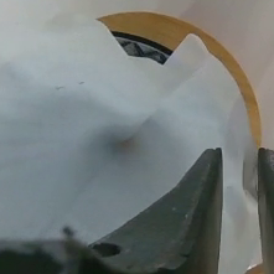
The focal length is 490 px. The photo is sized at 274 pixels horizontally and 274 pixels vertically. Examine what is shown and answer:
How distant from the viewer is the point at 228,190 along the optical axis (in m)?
0.152

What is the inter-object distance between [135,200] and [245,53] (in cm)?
20.2

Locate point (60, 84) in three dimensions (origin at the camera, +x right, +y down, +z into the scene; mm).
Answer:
(-24, -17, 162)

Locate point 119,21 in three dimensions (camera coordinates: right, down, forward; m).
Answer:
(-0.008, -0.056, 0.238)

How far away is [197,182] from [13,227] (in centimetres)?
9.3

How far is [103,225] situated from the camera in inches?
7.88

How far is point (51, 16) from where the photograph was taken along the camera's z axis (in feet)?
1.261

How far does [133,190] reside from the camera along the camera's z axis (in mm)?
200

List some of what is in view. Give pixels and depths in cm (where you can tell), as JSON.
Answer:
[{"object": "white paper coffee filter", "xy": [52, 130], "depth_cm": 17.5}, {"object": "wooden ring", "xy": [215, 57]}]

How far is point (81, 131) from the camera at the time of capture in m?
0.182

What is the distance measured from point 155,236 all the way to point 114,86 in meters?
0.089

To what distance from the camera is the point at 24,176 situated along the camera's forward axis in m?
0.180

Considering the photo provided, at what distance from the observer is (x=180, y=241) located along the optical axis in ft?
0.264

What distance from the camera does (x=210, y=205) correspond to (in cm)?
10.4
